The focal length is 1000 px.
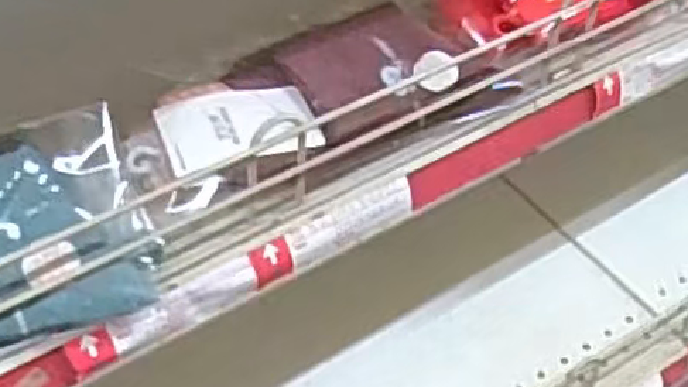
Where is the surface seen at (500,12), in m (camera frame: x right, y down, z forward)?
(0.094, -0.109, 0.600)

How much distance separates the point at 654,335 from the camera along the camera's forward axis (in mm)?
799

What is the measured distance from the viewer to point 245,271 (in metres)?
0.518

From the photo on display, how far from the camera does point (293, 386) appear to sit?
753mm

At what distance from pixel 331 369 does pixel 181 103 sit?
1.008 feet

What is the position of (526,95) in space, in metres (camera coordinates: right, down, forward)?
(0.108, -0.058, 0.590)

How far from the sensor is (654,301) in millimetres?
829

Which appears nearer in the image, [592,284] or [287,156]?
[287,156]

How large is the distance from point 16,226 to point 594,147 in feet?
1.972

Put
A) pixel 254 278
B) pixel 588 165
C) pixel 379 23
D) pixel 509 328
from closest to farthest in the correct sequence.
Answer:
pixel 254 278
pixel 379 23
pixel 509 328
pixel 588 165

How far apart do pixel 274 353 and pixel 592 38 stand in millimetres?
372

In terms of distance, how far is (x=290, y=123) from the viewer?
19.55 inches

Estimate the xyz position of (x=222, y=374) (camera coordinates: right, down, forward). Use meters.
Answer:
(-0.098, 0.147, 0.803)

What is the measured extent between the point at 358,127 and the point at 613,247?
41.3cm

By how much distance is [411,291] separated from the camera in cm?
84.8

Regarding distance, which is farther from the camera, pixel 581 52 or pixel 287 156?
pixel 581 52

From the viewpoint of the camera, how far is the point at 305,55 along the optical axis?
564 millimetres

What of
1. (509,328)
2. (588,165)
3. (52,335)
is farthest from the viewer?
(588,165)

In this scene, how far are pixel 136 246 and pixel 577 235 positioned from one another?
0.495 meters

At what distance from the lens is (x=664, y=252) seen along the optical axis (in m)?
0.865

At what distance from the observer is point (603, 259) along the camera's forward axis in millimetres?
860

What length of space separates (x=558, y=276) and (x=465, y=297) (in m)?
0.084
